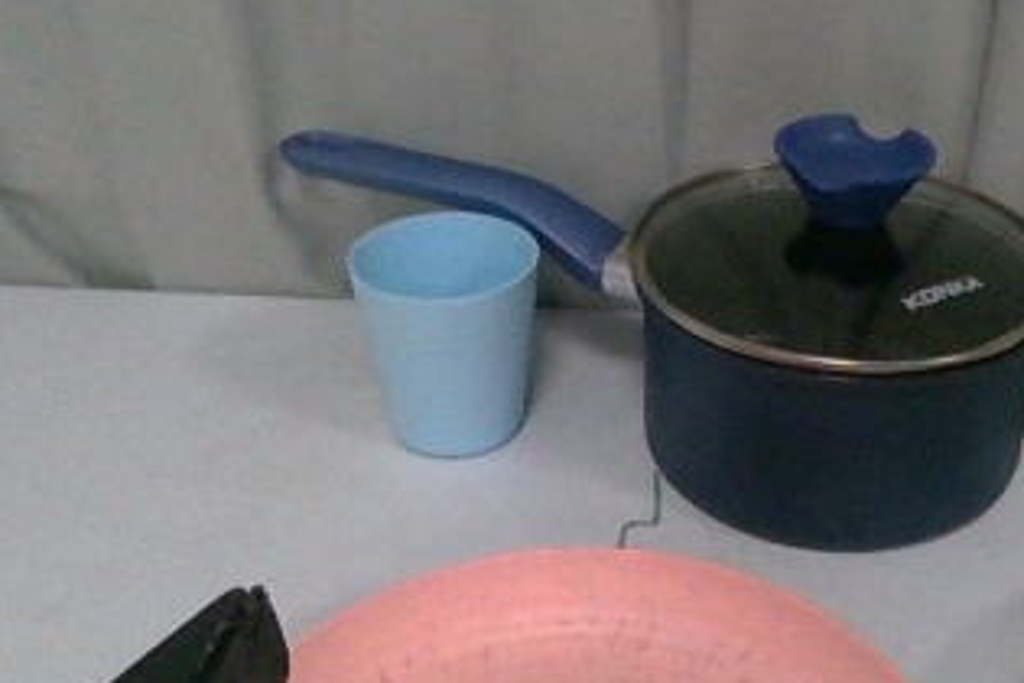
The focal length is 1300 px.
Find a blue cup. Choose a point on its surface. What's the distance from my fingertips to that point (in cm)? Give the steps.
Where the fingertips would meet: at (779, 602), depth ≈ 10.2 cm
Blue cup: at (430, 310), depth ≈ 50.2 cm
Ahead = object depth - fingertip depth = 50.2 - 10.2 = 40.0 cm
Right of the fingertips ≈ -10.0 cm
Down from the fingertips ≈ -2.8 cm
Straight-line distance = √(ahead² + right² + down²) = √(40.0² + (-10.0)² + (-2.8)²) = 41.3 cm
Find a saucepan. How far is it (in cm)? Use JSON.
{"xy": [801, 372], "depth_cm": 46.1}
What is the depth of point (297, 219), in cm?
62.5
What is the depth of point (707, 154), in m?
0.586
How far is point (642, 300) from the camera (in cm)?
51.3
